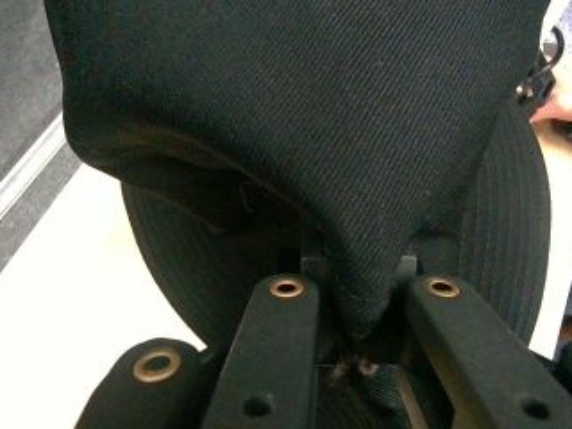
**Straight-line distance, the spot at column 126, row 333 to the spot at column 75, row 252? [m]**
Roughly 0.119 m in a straight line.

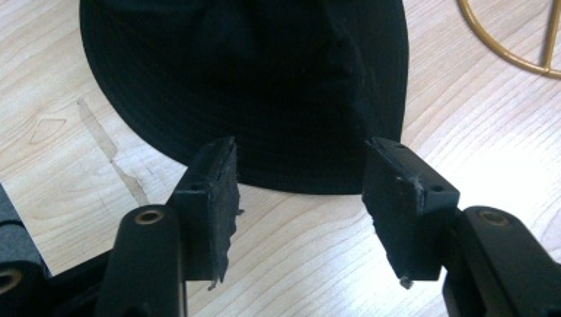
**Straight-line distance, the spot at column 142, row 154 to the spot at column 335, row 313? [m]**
Roughly 0.177 m in a straight line.

